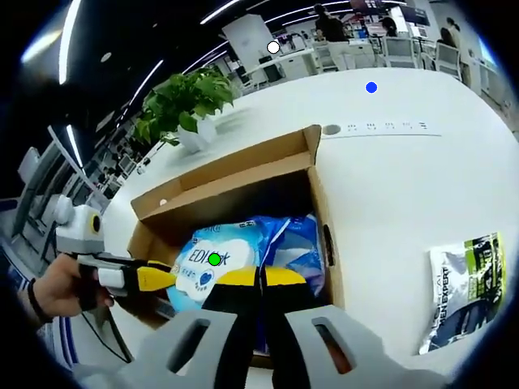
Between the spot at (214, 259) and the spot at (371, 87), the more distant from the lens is the spot at (371, 87).
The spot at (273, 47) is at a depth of 149.3 in.
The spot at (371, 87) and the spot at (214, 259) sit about 23.5 in from each other.
